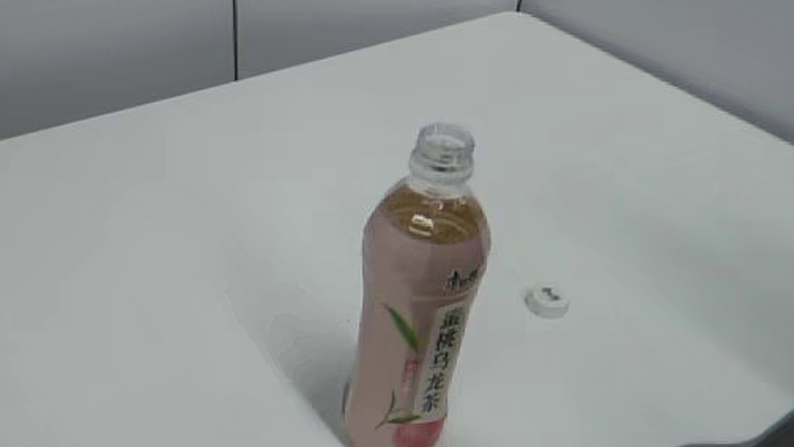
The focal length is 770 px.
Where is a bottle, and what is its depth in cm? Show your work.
Pixel: (426, 247)
Edges: (365, 288), (471, 301)
Span in the image = sqrt((471 - 365)**2 + (301 - 288)**2) = 107 px
True span ~ 5.2 cm
Distance = focal length * true span / span in the image = 770 * 5.2 / 107 = 37.4 cm
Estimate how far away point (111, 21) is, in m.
0.74
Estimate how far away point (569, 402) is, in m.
0.51
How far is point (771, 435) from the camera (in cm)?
50.0
